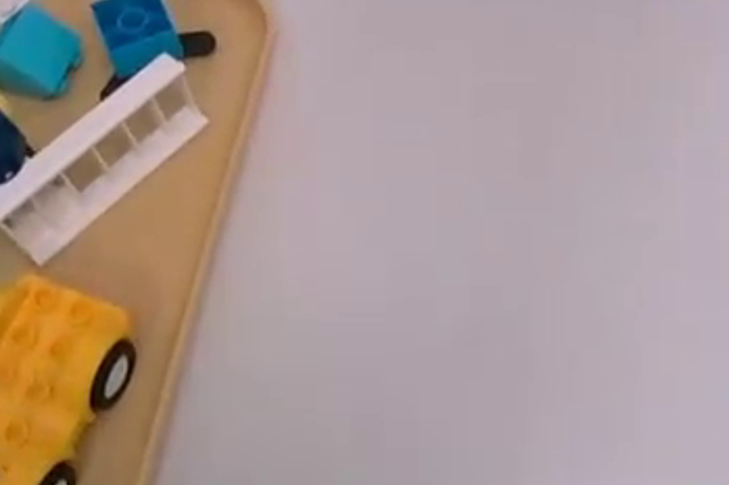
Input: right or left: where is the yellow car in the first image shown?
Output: left
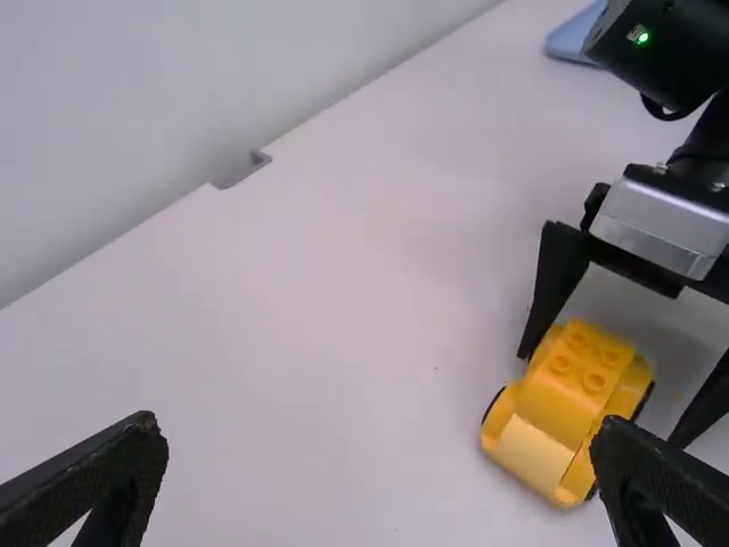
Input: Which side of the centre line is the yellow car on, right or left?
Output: right
